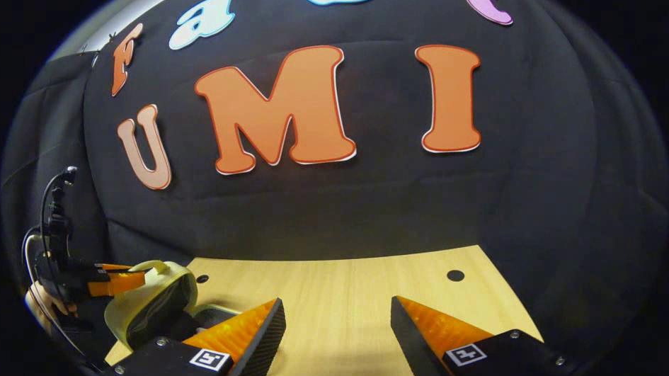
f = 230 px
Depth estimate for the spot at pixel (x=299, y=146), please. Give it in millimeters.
It's 521 mm away.

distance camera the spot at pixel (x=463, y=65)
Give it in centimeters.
Approximately 41.1 cm.

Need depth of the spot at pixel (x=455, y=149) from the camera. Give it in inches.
I'd estimate 20.1 in.

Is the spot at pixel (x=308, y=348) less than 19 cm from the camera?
No.

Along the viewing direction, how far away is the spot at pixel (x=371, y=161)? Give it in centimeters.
It's about 53.7 cm away.

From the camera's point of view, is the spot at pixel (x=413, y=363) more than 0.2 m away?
No.

